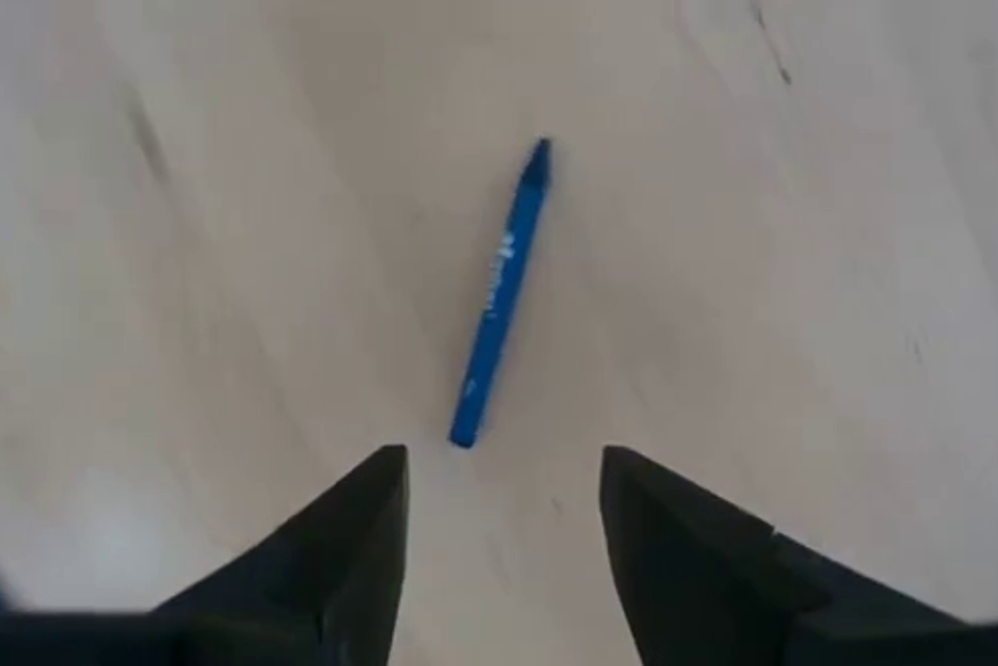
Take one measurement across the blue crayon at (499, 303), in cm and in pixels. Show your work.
Real size ≈ 9.0 cm
Endpoints: (461, 447), (545, 138)
Apparent size = √((545 − 461)² + (447 − 138)²) = 320 px
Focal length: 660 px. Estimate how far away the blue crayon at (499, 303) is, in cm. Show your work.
Depth = focal length × real size ÷ apparent size = 660 × 9.0 ÷ 320 = 18.6 cm
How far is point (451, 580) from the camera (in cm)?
20.6
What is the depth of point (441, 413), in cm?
19.5
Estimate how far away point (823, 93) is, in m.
0.163
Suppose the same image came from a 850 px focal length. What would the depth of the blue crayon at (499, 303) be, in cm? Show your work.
Depth = focal length × real size ÷ apparent size = 850 × 9.0 ÷ 320 = 23.9 cm
